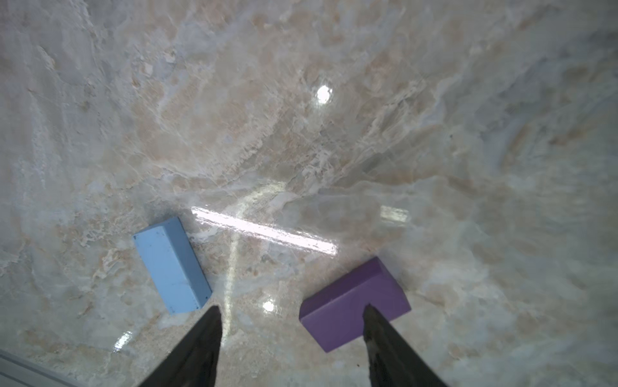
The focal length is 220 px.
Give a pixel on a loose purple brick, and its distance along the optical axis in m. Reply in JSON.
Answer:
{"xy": [351, 302], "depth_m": 0.129}

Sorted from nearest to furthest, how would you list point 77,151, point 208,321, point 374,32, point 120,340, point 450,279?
1. point 208,321
2. point 374,32
3. point 450,279
4. point 77,151
5. point 120,340

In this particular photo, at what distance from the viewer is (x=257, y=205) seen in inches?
5.51

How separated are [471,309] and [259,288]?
0.14 metres

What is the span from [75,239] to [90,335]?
0.10 meters

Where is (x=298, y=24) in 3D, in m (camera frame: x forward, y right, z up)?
(0.110, 0.002, 0.080)

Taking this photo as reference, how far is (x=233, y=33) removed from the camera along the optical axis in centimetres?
11.7

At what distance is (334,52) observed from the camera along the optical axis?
0.11m

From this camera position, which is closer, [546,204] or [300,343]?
[546,204]

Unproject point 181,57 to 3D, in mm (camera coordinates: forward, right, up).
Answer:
(125, -65, 73)

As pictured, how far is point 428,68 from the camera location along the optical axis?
0.347 feet

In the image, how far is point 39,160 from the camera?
0.16m

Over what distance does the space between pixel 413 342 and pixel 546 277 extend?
0.08 meters

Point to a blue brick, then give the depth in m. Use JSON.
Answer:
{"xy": [173, 264], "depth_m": 0.145}

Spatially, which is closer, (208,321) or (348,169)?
(208,321)

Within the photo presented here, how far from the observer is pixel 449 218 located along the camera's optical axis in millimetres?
122

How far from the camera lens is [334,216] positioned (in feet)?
0.44

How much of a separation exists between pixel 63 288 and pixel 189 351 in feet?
0.71

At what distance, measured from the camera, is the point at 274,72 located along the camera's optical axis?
0.388 ft
